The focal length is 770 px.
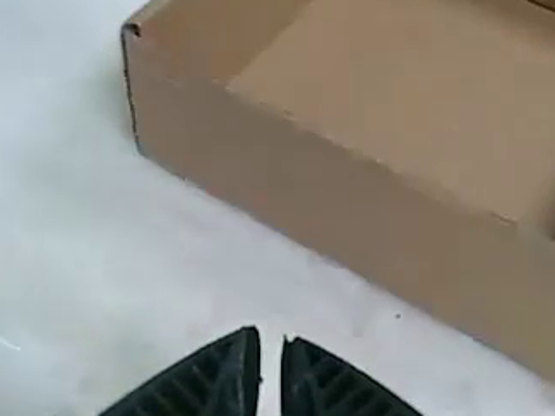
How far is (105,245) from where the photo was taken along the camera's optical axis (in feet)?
0.740

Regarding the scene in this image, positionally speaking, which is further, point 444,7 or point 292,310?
point 444,7

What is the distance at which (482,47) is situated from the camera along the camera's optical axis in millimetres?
294

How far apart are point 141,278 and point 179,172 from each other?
0.037m

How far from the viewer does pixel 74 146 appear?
246mm

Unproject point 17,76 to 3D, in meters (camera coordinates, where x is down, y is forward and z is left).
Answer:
(-0.043, 0.261, 0.085)

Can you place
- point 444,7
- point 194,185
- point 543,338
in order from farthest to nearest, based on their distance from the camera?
point 444,7
point 194,185
point 543,338

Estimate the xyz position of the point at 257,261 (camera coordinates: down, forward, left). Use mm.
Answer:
(16, 227, 6)

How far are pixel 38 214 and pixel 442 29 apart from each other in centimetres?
16.5

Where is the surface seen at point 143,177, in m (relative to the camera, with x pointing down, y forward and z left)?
(-0.009, 0.242, 0.042)

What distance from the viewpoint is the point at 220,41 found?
0.829 feet

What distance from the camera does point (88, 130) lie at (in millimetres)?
250

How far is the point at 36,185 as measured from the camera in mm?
236

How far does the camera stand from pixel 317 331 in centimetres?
21.4

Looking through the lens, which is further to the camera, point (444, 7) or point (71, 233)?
point (444, 7)

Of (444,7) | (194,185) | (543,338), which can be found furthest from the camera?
(444,7)

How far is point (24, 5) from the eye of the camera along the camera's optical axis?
282 mm

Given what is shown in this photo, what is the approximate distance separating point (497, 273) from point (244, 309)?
7.2 centimetres

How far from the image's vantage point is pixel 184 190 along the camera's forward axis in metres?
0.240

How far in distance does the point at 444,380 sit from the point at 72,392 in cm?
9.9

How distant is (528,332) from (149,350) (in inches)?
3.93

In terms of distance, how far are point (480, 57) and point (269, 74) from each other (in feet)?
0.266
